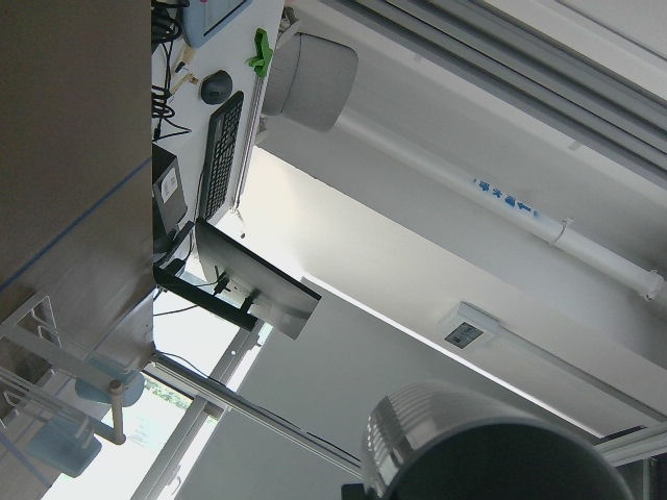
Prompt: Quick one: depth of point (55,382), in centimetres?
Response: 85.6 cm

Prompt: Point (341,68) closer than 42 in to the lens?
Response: no

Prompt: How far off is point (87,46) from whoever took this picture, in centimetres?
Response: 50.8 cm

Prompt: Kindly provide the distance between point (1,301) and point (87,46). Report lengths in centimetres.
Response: 32.9 cm

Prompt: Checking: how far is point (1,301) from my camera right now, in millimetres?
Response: 597 mm

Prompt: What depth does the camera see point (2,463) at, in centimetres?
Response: 83.1 cm

